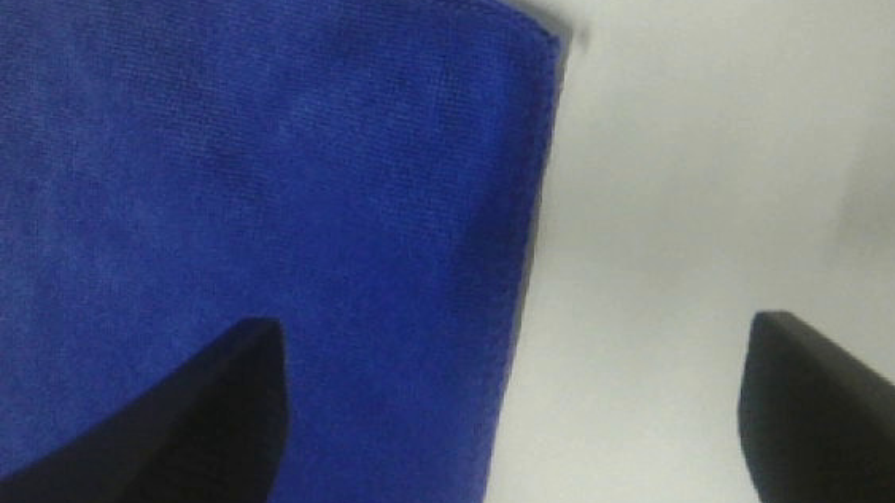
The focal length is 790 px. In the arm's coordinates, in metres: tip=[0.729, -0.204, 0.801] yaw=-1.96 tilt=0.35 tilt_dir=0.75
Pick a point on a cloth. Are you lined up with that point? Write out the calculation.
Cloth: at (251, 126)
Spot straight below the gripper: (584, 257)
Gap right in the image ~ -0.078 m
Gap up in the image ~ 0.025 m
Image right, in the arm's axes = (cos(yaw), sin(yaw)) = (cos(-1.96), sin(-1.96)) = (-0.379, -0.925)
Image up, in the arm's axes = (-sin(yaw), cos(yaw)) = (0.925, -0.379)
Move = gap right * image right + gap up * image up = -0.078 * (-0.379, -0.925) + 0.025 * (0.925, -0.379) = (0.053, 0.063) m
Target = tip + move = (0.729, -0.204) + (0.053, 0.063) = (0.782, -0.141) m
Distance to move = sqrt(0.053**2 + 0.063**2) = 0.082 m
Lined up (within 0.02 m)? 0.082 >= 0.02, so no
